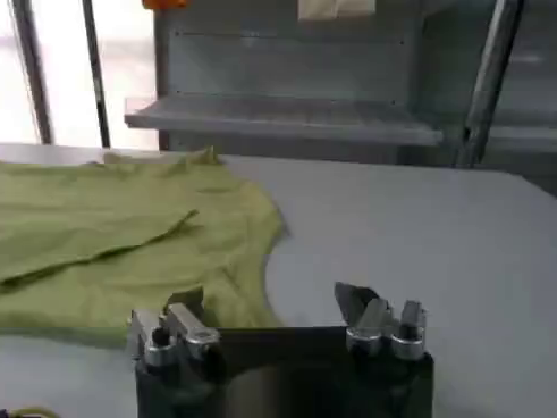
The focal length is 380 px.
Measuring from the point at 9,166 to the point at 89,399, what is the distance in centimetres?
39.5

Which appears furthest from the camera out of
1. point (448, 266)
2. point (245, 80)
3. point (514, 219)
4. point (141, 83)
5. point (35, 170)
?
point (141, 83)

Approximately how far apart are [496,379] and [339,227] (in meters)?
0.183

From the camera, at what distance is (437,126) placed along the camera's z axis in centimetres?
109.6

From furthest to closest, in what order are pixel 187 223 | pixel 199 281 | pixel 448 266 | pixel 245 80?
pixel 245 80, pixel 187 223, pixel 448 266, pixel 199 281

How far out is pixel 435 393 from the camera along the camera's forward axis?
0.635 feet

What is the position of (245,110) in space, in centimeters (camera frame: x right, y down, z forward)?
(-10.5, -30.7, 118.3)

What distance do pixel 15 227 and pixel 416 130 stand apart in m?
1.017

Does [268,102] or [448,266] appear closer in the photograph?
[448,266]

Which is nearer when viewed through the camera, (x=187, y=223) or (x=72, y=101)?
(x=187, y=223)

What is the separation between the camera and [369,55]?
4.344ft

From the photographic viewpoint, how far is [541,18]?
1221 mm

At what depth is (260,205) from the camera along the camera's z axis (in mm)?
383

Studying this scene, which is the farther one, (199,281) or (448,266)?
(448,266)

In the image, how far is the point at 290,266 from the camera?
295mm

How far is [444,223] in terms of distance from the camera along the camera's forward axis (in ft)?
1.249

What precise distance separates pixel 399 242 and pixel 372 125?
818mm

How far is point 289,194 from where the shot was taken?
1.412 feet

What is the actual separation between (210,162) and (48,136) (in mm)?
1650

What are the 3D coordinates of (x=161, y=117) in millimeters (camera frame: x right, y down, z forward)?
(-341, -265, 1084)

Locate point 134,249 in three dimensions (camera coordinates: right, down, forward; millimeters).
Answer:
(-118, 33, 302)

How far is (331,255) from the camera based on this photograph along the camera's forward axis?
1.026 feet
